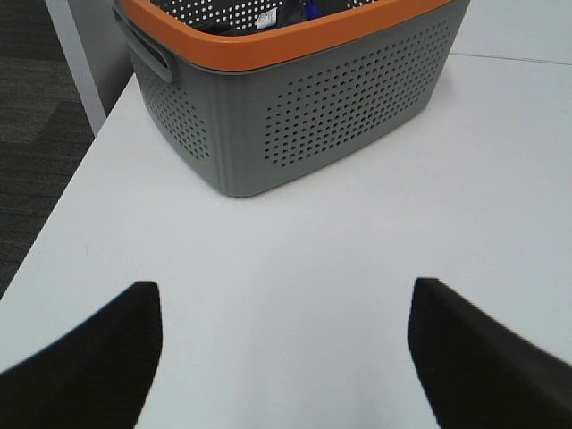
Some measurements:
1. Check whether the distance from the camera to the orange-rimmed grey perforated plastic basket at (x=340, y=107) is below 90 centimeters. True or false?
true
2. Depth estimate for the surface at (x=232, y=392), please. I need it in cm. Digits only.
34.5
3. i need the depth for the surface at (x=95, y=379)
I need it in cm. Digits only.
8.1
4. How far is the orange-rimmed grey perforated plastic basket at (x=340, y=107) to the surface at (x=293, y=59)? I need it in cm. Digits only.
10.4
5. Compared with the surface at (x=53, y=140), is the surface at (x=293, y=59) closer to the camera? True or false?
true
